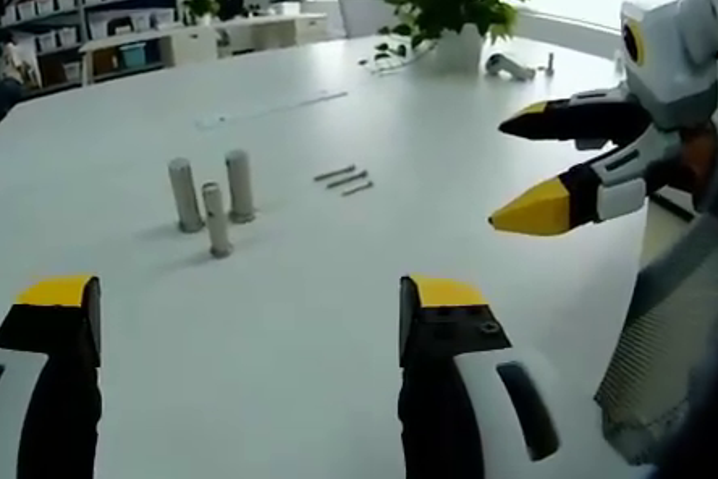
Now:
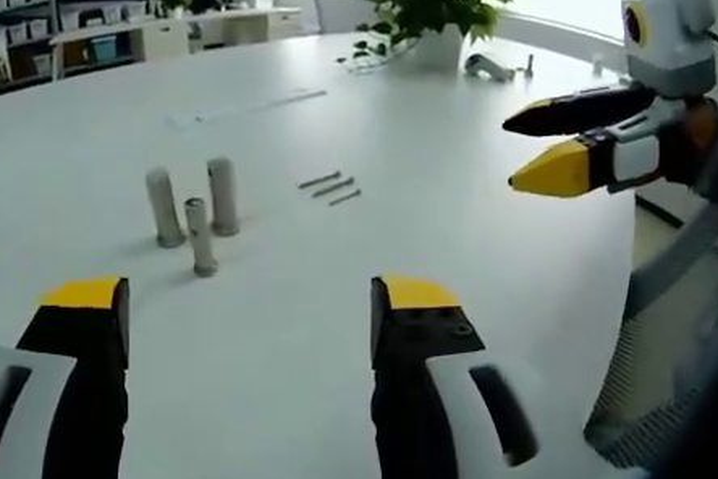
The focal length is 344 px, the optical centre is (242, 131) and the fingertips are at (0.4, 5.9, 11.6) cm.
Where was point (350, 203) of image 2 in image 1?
[362, 193]
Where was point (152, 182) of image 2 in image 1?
[174, 171]
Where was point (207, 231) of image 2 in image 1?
[224, 218]
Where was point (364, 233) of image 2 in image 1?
[376, 222]
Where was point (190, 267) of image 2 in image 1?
[206, 250]
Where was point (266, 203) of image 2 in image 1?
[283, 193]
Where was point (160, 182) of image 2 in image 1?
[182, 171]
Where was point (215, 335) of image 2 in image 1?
[228, 310]
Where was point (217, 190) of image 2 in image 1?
[234, 180]
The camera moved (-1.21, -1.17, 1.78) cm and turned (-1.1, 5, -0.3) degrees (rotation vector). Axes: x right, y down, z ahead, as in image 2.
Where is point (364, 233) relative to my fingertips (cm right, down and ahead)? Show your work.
Match in image 1: (376, 222)
Lens distortion: small
With the camera's turn undone = (376, 222) rotated by (1.1, -5, 0.3) degrees = (341, 213)
Parallax in x = 341 - 364 = -23 px
Pixels from centre = 341 - 242 = 99 px
Depth = (focal length * move right - pixels from centre * move ahead) / parallax = (344 * (-1.21) - 99 * 1.78) / (-23) = (-416.24 - 176.22) / (-23) = -592.46 / (-23) = 25.8 cm
Right of the camera: about 9.9 cm
Down from the camera: about 8.3 cm
Offset = (right, down, depth) - fingertips = (9.9, 8.3, 25.8) - (0.4, 5.9, 11.6) = (9.5, 2.4, 14.2) cm
Between the fingers? no
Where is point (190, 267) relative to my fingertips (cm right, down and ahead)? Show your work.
Match in image 1: (206, 250)
Lens distortion: too large to triangulate
Estimated depth: about 24.5 cm
Right of the camera: about -4.0 cm
Down from the camera: about 10.4 cm
Offset = (right, down, depth) - fingertips = (-4.0, 10.4, 24.5) - (0.4, 5.9, 11.6) = (-4.4, 4.5, 12.9) cm
Between the fingers? no
